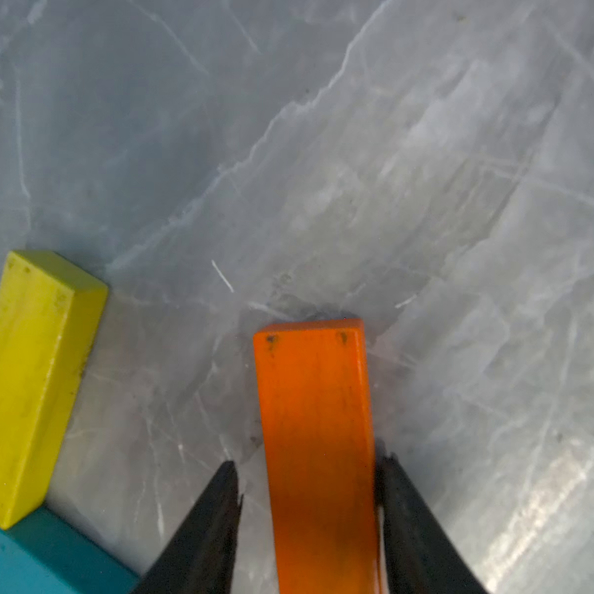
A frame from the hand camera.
**Estimate depth: the orange block at 316,437.**
Approximately 85 millimetres.

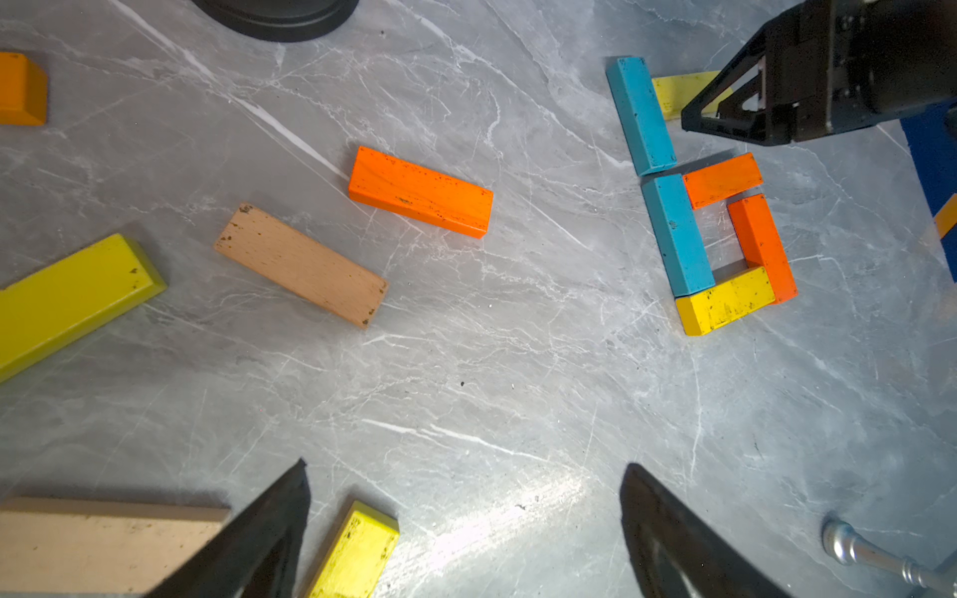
**Estimate depth: the tan block at 300,264.**
Approximately 184 millimetres.

